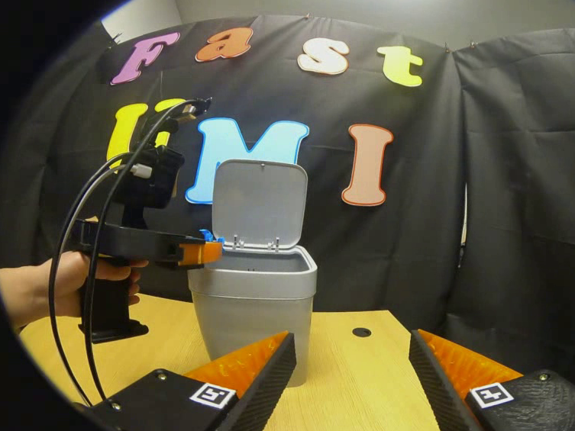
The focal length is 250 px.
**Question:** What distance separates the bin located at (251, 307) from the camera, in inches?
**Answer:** 12.6

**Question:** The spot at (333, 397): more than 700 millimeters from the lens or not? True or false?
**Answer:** False

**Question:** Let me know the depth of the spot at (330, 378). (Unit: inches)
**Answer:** 14.8

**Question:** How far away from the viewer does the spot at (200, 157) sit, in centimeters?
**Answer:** 71.3

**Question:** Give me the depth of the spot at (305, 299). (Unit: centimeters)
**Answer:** 34.3

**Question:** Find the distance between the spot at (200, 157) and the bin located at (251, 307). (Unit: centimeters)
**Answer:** 57.0

